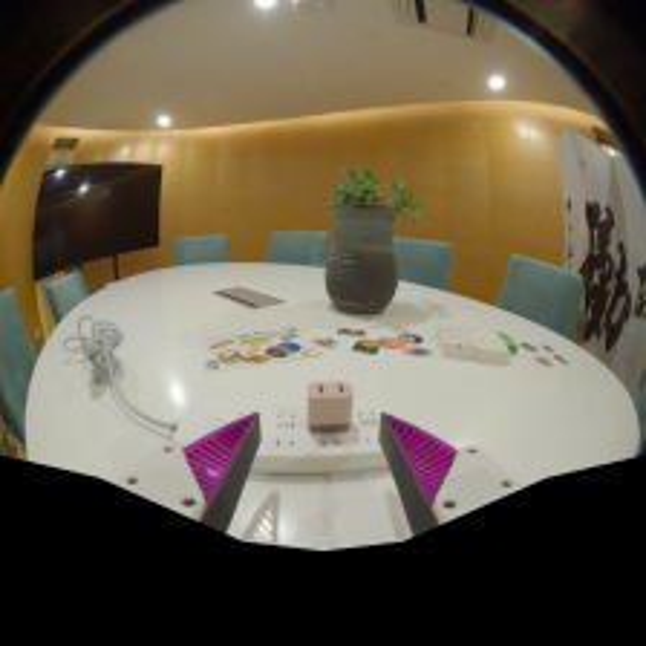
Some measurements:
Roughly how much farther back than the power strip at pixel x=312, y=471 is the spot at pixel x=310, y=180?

Roughly 268.9cm.

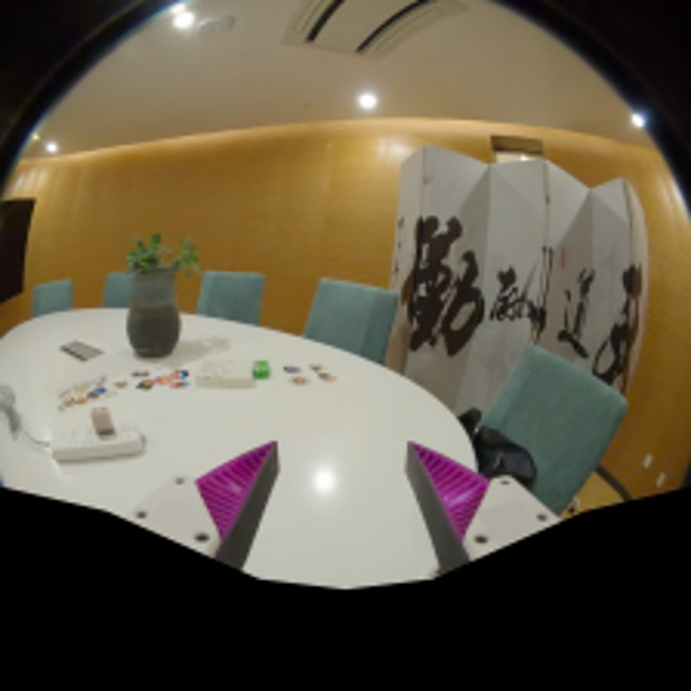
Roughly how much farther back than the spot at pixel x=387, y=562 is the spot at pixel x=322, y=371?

Roughly 56.1cm.

